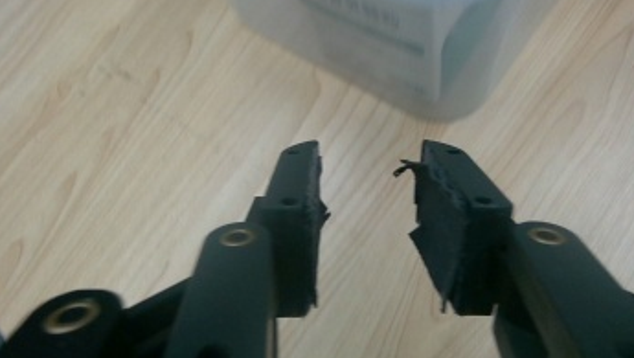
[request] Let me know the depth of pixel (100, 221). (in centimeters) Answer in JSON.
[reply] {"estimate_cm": 24.1}
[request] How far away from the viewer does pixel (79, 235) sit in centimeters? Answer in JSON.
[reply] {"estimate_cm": 24.1}
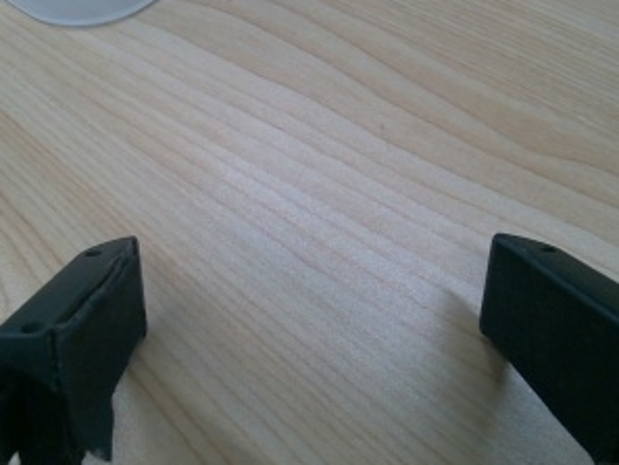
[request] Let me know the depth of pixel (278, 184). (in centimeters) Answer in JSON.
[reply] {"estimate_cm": 12.1}
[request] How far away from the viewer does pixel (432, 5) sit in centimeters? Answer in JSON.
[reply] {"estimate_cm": 16.1}
